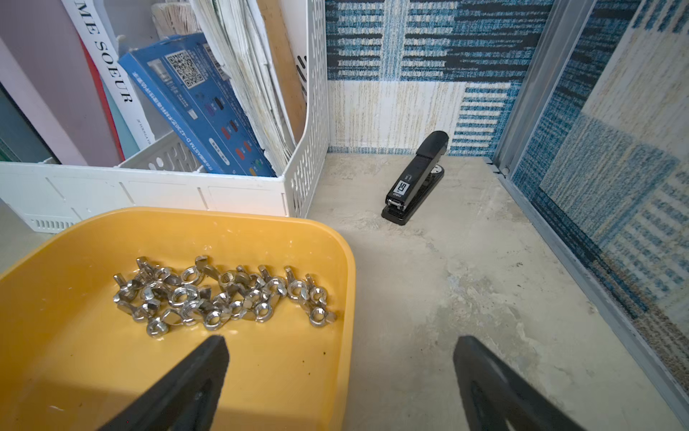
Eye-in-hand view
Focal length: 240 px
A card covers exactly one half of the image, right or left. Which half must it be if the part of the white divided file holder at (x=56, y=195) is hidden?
left
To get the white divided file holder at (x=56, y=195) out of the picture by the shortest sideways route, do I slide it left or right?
left
